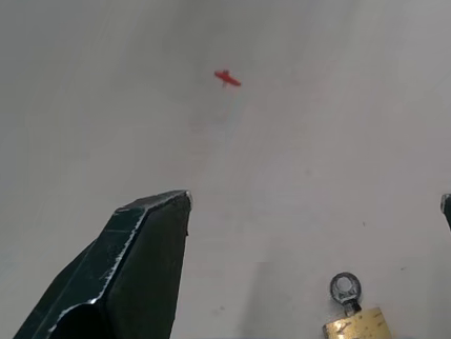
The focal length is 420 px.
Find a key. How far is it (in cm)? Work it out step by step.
Pixel: (345, 290)
Edges: (345, 272), (345, 311)
Size in the image = 311 - 272 = 39 px
Actual size ≈ 1.5 cm
Depth = focal length × actual size / size in the image = 420 × 1.5 / 39 = 16.2 cm
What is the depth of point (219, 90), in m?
0.210
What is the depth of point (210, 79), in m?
0.212
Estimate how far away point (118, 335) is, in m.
0.061
